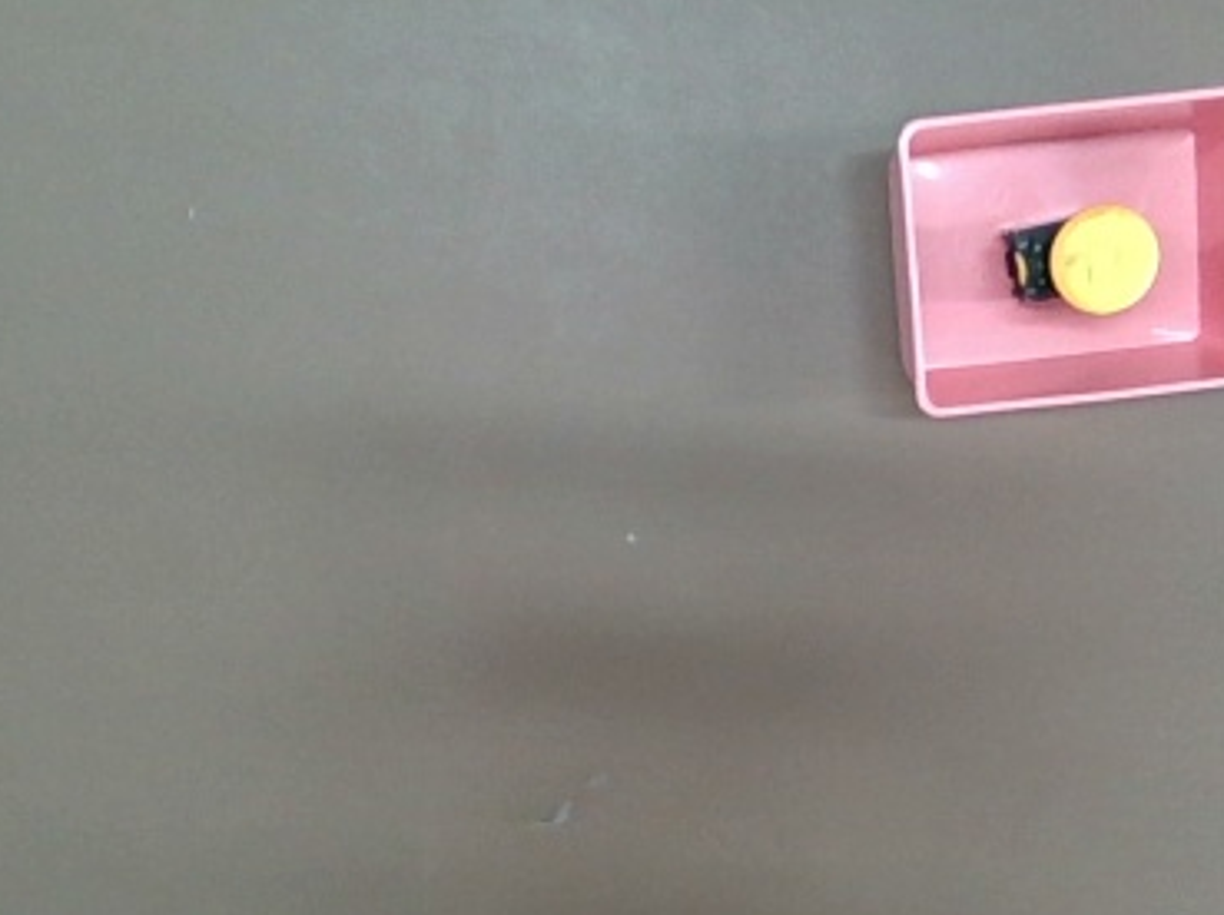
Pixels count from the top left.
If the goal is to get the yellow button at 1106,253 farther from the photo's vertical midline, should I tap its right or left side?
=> left
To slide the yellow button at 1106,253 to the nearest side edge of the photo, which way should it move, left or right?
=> right
